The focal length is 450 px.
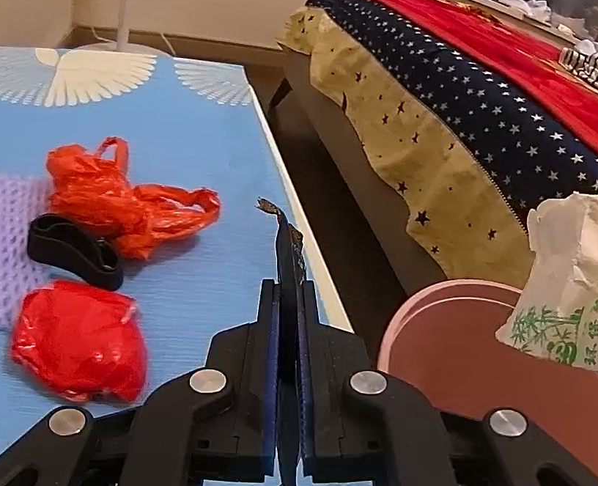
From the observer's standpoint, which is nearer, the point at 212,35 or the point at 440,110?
the point at 440,110

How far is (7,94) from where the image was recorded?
0.41 metres

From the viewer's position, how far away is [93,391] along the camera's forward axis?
0.664 feet

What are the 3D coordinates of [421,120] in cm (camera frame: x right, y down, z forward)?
(17.4, -17.0, 60.7)

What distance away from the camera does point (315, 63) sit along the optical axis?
0.91m

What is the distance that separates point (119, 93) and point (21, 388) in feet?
1.24

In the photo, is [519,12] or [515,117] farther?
[519,12]

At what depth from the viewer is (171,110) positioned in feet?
1.54

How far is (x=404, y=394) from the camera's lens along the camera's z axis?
0.265 feet

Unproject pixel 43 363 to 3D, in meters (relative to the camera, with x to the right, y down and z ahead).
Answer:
(-0.128, 0.066, 0.199)

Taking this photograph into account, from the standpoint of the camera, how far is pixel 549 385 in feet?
1.22

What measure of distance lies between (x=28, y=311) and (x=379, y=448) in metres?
0.21

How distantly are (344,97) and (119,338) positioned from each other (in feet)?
2.43

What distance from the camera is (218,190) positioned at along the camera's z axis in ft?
1.24

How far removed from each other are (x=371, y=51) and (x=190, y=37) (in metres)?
0.96

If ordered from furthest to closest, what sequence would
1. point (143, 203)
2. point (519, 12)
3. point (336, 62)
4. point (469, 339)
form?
1. point (519, 12)
2. point (336, 62)
3. point (469, 339)
4. point (143, 203)

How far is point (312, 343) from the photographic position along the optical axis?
96mm

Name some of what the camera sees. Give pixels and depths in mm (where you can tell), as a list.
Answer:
- dark snack wrapper (286,260): 134 mm
- bed (546,113): 435 mm
- balled red bag (80,348): 205 mm
- black band (77,253)
